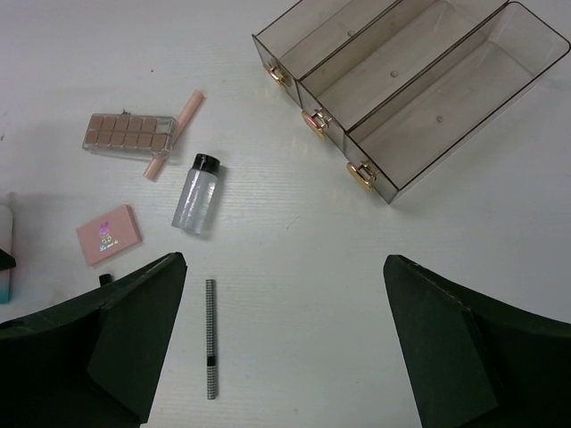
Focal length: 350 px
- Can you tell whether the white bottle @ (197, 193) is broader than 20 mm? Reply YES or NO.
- YES
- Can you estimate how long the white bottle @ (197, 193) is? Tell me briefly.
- Physically, the white bottle @ (197, 193) is about 91 mm in length.
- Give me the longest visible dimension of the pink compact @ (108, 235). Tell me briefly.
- The true length of the pink compact @ (108, 235), not its pixel size, is 76 mm.
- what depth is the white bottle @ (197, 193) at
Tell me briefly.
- The white bottle @ (197, 193) appears at a camera distance of 401 mm.
